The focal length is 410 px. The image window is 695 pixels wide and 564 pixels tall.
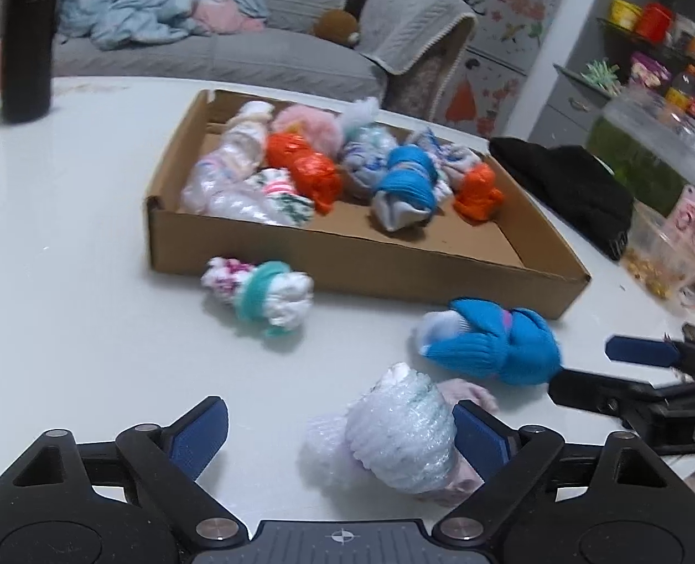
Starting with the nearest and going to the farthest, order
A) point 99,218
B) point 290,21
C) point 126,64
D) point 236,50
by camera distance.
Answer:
point 99,218 → point 126,64 → point 236,50 → point 290,21

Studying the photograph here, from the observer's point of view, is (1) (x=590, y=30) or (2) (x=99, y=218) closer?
(2) (x=99, y=218)

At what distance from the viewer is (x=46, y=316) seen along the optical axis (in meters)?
0.188

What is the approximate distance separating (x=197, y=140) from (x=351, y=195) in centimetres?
14.7

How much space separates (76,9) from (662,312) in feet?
5.494

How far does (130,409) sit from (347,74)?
1.288m

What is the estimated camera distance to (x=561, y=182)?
0.530m

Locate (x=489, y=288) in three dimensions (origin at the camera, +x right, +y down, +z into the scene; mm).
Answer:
(102, 4, 286)

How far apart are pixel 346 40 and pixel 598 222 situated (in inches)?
54.29

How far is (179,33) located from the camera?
106.5 cm

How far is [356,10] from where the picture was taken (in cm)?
152.9

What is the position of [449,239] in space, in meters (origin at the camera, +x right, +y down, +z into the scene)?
(0.090, -0.039, 0.363)

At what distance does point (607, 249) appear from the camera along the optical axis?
1.624ft

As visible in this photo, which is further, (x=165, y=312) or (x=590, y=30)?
(x=590, y=30)

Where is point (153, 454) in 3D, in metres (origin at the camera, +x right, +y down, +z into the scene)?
(-0.045, 0.039, 0.083)

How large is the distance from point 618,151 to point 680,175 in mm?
130

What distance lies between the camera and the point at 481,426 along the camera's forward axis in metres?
0.124

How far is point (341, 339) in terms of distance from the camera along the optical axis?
0.243 m

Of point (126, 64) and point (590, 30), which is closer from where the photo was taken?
point (126, 64)

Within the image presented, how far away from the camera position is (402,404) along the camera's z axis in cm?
14.6

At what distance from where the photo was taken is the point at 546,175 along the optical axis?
21.22 inches

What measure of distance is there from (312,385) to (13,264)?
0.208m

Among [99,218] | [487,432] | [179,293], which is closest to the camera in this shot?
[487,432]
